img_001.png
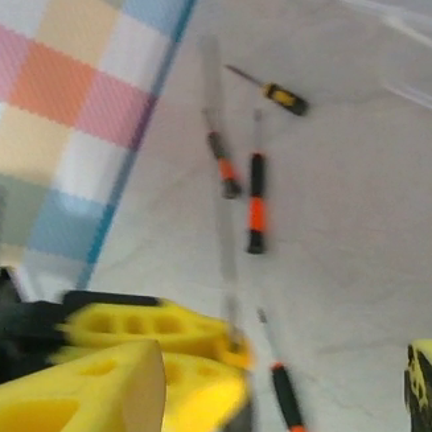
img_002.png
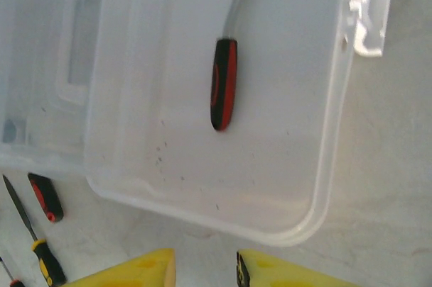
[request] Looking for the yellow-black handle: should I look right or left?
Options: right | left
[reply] left
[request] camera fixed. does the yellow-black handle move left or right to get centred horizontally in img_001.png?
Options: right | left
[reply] left
